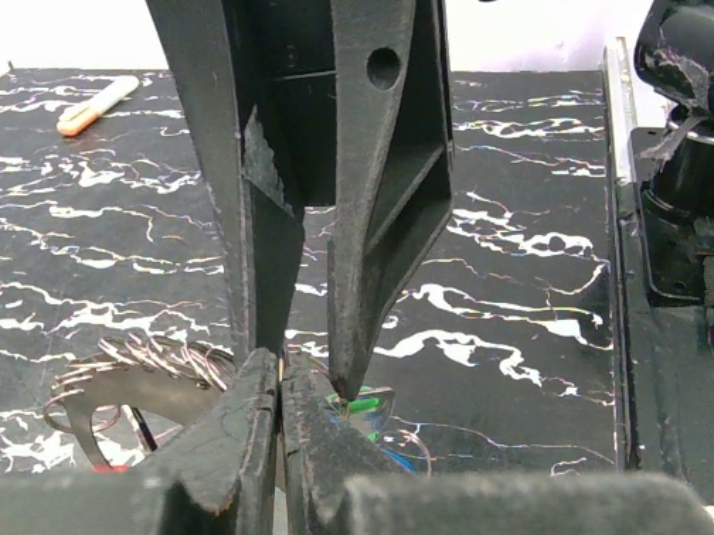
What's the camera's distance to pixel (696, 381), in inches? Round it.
Pixel (696, 381) sits about 13 in away.

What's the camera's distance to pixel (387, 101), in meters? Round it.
It's 0.14 m away.

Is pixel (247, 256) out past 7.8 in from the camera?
no

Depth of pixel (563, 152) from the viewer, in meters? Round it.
It's roughly 0.50 m from the lens.

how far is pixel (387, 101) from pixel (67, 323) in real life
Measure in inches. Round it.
About 12 in.

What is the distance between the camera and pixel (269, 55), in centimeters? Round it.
Depth: 17 cm.

